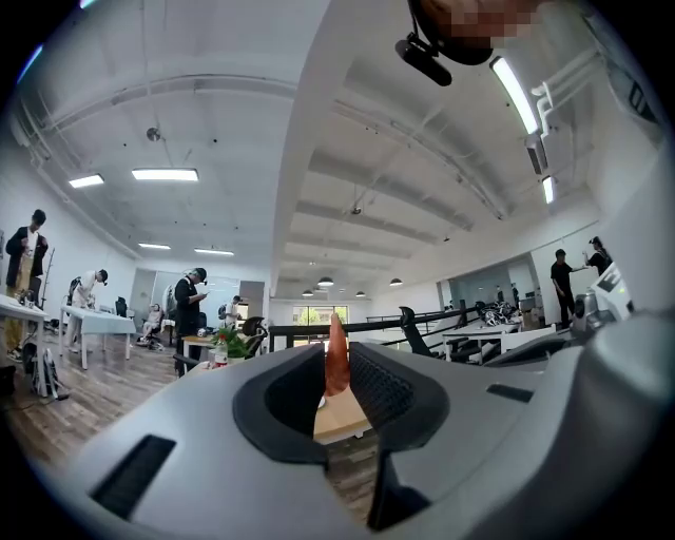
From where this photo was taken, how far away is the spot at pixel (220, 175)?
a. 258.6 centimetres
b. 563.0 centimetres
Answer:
a
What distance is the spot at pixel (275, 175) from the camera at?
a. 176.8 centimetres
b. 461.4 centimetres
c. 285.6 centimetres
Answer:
c
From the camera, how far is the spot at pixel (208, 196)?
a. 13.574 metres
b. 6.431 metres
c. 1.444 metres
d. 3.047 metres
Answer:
d
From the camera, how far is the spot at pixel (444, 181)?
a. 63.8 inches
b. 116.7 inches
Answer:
b
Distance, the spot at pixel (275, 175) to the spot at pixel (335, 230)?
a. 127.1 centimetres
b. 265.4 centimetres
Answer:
b
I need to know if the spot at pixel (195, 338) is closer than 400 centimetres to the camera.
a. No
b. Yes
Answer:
b
